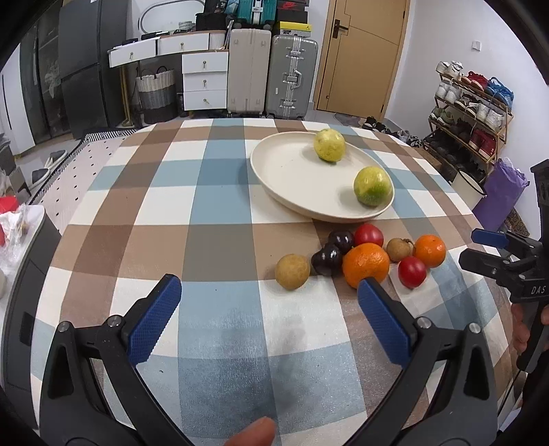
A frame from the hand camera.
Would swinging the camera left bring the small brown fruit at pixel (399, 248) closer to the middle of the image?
no

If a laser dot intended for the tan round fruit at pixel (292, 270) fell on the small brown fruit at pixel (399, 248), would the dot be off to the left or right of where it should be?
right

